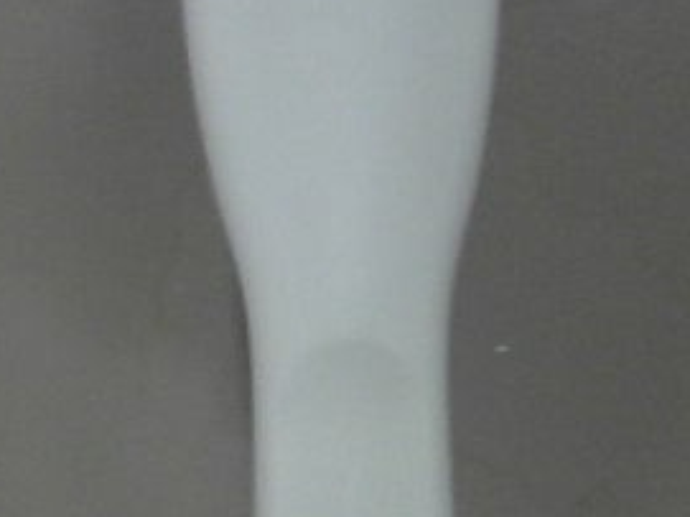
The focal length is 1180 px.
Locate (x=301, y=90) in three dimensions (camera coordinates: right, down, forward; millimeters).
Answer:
(-5, -19, 131)

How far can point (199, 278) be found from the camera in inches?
10.32

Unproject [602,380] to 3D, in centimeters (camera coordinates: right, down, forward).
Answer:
(5.5, 2.6, 26.0)

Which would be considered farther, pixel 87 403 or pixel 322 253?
pixel 87 403

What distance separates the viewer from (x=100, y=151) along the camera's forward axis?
0.850 feet

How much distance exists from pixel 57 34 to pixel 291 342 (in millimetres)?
147

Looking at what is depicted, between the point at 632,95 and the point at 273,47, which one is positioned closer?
the point at 273,47

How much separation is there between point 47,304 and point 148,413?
0.03m

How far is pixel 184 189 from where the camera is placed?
0.26m

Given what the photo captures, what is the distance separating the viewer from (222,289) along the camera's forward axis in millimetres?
262

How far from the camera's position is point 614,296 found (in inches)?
10.13

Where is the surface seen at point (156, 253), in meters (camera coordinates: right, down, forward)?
(-0.042, -0.001, 0.262)

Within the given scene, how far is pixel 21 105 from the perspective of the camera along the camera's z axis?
25.8 cm

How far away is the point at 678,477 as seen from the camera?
0.860 feet

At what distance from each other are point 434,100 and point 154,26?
0.444 feet

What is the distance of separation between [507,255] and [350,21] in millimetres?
134

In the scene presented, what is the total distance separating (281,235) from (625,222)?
138 millimetres

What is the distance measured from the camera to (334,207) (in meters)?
0.13

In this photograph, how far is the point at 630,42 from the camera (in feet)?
0.82

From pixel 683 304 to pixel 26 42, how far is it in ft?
0.50
